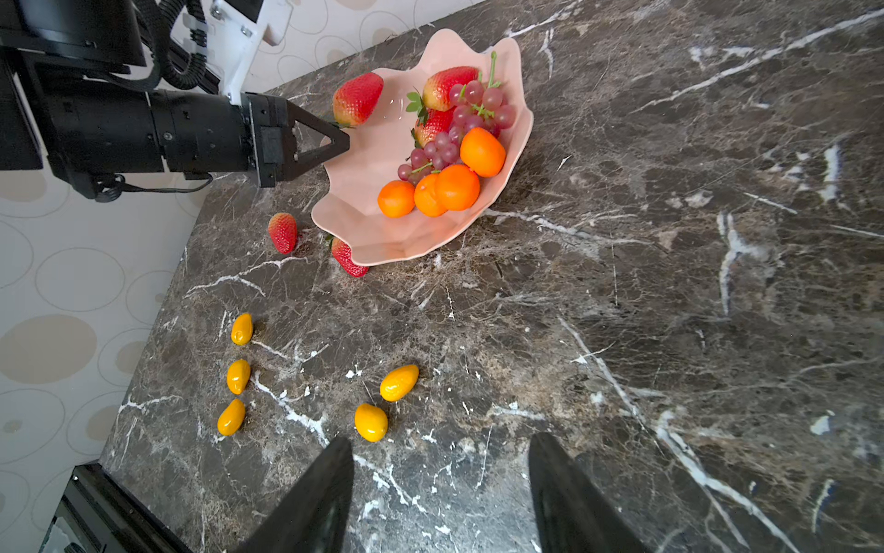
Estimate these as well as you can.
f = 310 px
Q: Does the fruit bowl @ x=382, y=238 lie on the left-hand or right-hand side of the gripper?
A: left
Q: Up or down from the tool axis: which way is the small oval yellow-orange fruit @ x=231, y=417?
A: down
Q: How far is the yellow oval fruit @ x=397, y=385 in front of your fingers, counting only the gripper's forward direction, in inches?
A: roughly 5.7 inches
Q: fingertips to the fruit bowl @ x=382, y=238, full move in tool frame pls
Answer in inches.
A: left: 2.3 inches, down: 1.2 inches, forward: 9.7 inches
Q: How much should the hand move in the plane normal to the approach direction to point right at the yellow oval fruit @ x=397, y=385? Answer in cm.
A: left: 3.7 centimeters, down: 12.3 centimeters
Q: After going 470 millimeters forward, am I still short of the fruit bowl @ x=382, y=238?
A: no
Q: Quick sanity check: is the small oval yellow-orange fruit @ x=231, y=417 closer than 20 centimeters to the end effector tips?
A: no
